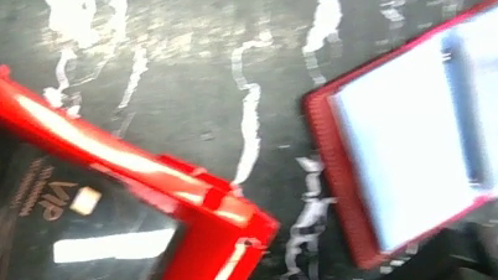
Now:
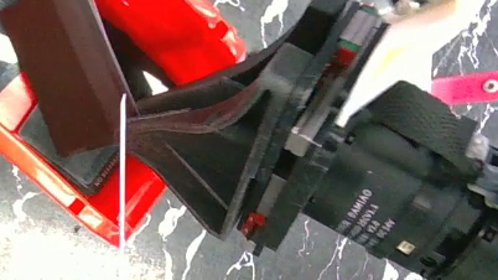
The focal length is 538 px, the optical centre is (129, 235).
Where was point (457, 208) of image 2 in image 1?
out of view
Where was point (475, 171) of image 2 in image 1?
out of view
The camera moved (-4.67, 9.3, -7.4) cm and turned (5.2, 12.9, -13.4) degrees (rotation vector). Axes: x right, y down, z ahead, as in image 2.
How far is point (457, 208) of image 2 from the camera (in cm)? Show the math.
Match in image 1: out of view, so can't triangulate
Depth ~ 18.9 cm
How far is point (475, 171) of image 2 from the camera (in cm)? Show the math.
Match in image 1: out of view, so can't triangulate
Depth ~ 18.8 cm
